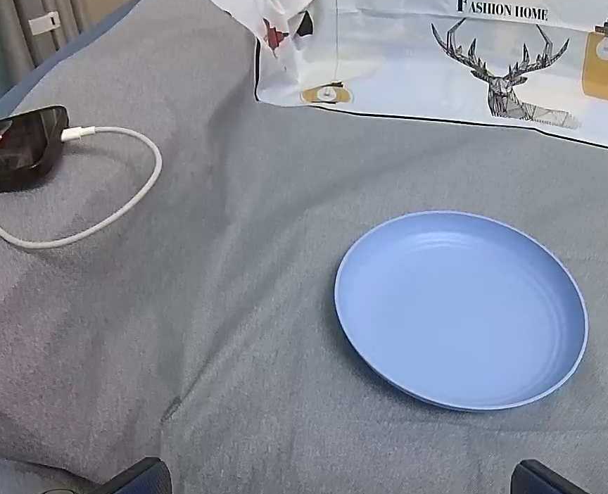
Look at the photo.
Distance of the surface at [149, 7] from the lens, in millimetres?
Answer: 484
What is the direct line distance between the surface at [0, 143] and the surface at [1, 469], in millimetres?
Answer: 206
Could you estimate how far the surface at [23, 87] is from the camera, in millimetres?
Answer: 391
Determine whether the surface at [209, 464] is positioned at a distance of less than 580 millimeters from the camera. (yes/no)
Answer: yes
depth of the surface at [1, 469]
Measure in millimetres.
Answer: 252
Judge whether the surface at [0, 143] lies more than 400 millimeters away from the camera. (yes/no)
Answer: no
